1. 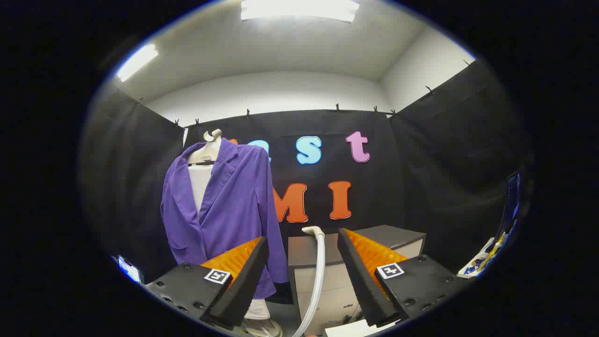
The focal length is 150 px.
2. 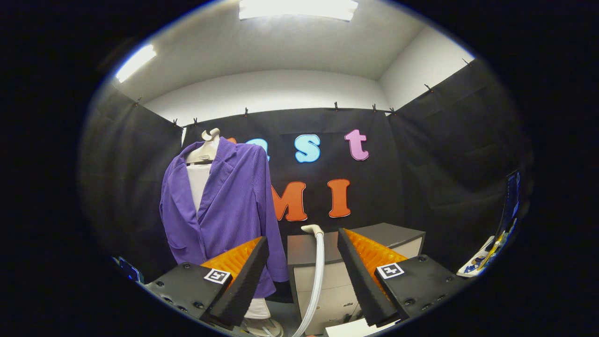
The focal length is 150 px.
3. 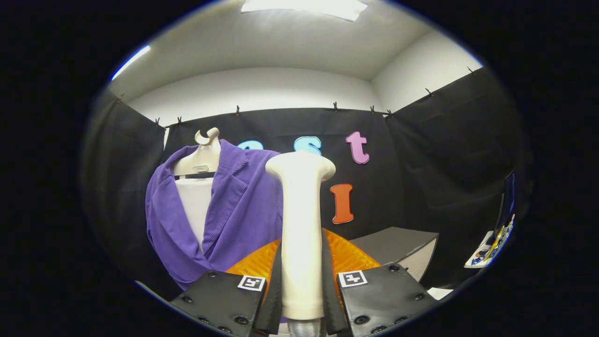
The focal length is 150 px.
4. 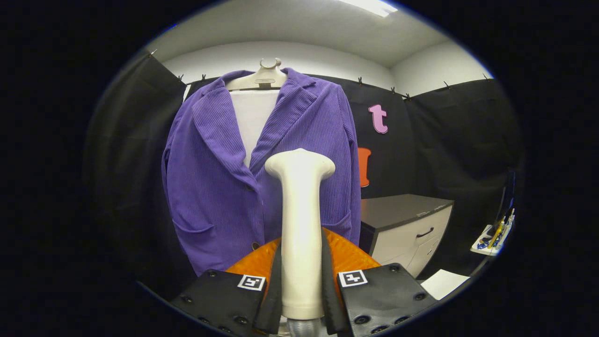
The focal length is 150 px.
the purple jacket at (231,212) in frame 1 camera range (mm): 391
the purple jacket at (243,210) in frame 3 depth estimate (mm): 293
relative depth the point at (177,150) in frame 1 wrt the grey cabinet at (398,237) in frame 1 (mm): 512
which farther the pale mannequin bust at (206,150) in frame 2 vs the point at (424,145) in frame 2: point at (424,145) in frame 2
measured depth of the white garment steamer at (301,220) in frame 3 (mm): 118
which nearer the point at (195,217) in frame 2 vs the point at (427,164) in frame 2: point at (195,217) in frame 2
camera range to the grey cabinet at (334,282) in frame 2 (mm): 374
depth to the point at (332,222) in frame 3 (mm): 979
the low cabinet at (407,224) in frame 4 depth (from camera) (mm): 335
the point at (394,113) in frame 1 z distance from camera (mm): 1230
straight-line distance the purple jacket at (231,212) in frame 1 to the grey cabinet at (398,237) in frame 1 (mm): 622
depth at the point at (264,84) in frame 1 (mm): 1784
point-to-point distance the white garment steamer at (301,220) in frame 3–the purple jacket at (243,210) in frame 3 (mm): 218
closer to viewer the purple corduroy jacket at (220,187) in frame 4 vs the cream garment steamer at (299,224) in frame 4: cream garment steamer
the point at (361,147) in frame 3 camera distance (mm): 1105
